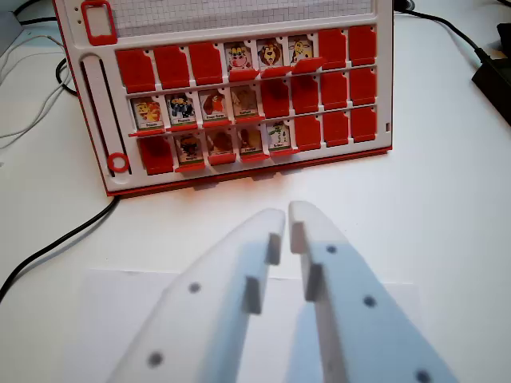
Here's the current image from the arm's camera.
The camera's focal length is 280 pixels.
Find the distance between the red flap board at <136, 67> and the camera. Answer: ~24.9 cm.
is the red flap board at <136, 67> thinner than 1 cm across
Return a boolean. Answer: False
